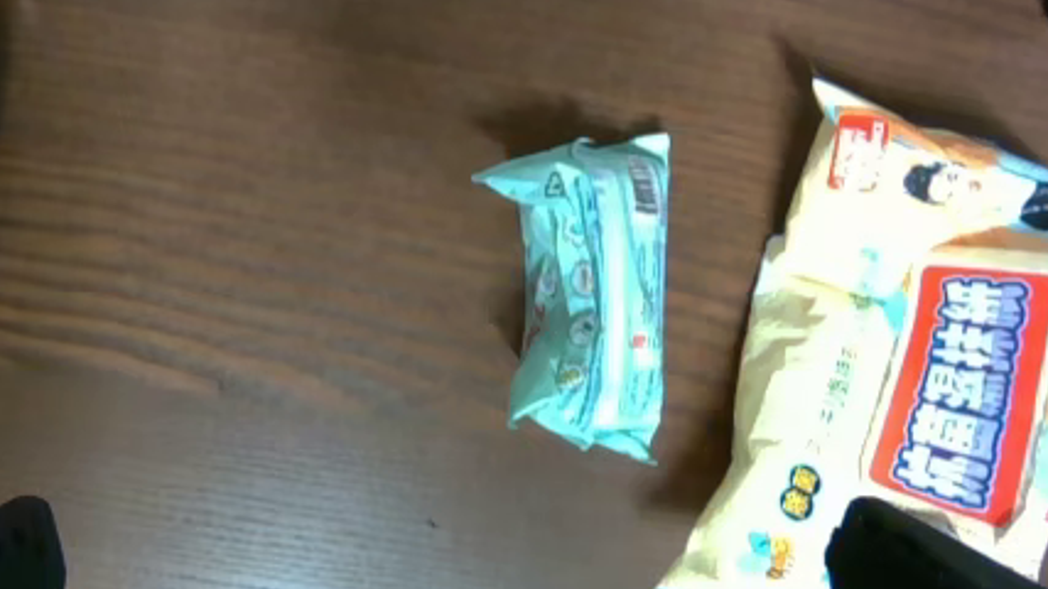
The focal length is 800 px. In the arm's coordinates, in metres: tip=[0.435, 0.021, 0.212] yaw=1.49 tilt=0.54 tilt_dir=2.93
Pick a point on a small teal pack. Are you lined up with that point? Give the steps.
Small teal pack: at (587, 190)
Going straight down, the gripper lands at: (391, 395)
Offset right in the picture ≈ 0.067 m
Offset up in the picture ≈ 0.075 m
Picture right, in the arm's axes = (cos(yaw), sin(yaw)) = (cos(1.49), sin(1.49)) = (0.081, 0.997)
Picture up, in the arm's axes = (-sin(yaw), cos(yaw)) = (-0.997, 0.081)
Move = offset right * picture right + offset up * picture up = 0.067 * (0.081, 0.997) + 0.075 * (-0.997, 0.081) = (-0.069, 0.073) m
New position = tip + move = (0.435, 0.021) + (-0.069, 0.073) = (0.366, 0.094) m
Distance to move = sqrt((-0.069)^2 + 0.073^2) = 0.100 m
Lined up (within 0.02 m)? 0.100 >= 0.02, so no
